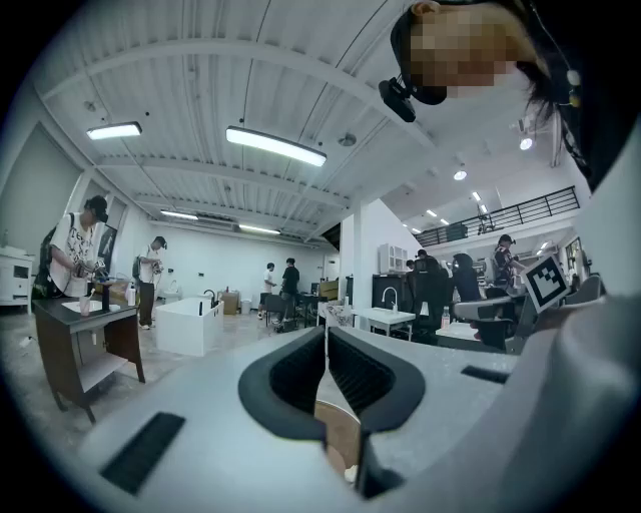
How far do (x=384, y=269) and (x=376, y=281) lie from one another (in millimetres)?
1355

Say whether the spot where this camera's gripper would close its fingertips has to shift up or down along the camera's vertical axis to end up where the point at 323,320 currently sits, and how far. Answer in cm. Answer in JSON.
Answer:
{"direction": "down", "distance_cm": 100.0}

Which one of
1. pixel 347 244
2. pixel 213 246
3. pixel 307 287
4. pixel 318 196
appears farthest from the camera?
pixel 307 287

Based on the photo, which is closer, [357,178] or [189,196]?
[357,178]

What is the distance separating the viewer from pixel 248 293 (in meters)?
4.48

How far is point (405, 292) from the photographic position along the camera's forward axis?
201.4 centimetres

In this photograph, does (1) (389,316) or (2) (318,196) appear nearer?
(1) (389,316)

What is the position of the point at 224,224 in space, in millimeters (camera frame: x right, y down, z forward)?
(-2974, -905, 4078)

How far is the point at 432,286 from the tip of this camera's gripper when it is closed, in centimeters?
185.3

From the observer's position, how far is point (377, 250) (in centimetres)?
361.7

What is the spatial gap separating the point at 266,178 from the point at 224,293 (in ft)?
10.81

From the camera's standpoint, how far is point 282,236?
499.9 cm

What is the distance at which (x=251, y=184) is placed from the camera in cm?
258.0

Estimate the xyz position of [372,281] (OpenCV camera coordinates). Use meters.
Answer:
(0.797, 0.428, 2.369)

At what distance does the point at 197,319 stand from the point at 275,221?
2996 mm

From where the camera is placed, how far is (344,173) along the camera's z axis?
2.27 meters

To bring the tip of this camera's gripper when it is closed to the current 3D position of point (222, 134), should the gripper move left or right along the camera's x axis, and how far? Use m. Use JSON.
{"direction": "left", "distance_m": 1.316}

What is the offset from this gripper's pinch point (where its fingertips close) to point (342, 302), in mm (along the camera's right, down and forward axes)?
(319, 761, 2406)

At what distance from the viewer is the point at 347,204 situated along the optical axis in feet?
9.75

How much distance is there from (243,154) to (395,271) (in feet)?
12.80

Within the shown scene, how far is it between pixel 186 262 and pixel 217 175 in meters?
3.45

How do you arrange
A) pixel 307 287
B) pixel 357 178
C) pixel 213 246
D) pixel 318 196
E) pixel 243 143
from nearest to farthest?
pixel 243 143 → pixel 357 178 → pixel 318 196 → pixel 213 246 → pixel 307 287

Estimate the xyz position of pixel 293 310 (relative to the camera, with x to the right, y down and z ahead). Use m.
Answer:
(-0.753, 1.442, 3.758)

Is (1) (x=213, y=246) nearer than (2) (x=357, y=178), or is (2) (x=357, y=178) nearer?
(2) (x=357, y=178)

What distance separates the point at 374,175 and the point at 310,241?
335.1cm

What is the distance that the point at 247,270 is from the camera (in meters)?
4.57

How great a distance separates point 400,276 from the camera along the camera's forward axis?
205.8 cm
